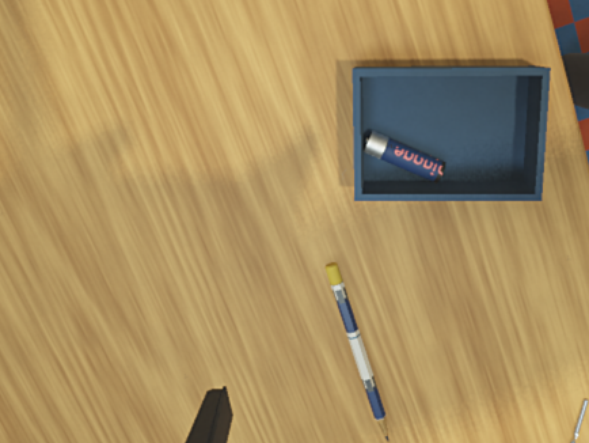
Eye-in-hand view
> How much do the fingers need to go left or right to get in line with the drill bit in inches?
Right by 5.0 in
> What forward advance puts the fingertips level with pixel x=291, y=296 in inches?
8.5 in
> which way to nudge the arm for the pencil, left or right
Left
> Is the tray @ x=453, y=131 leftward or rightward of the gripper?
Right
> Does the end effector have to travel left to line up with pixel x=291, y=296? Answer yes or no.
Yes
